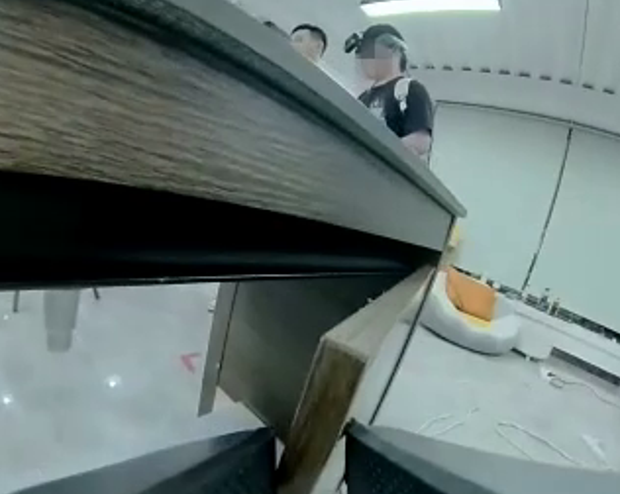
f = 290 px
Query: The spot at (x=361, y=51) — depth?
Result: 1300mm
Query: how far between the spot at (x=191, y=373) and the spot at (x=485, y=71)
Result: 4372mm
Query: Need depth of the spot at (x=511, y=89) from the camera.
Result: 3096mm
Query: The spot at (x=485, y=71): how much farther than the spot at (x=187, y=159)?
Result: 3101mm
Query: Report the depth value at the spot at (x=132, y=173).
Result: 85mm
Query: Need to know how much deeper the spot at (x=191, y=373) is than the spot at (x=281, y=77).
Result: 890mm
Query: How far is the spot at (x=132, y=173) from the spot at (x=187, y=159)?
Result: 19mm
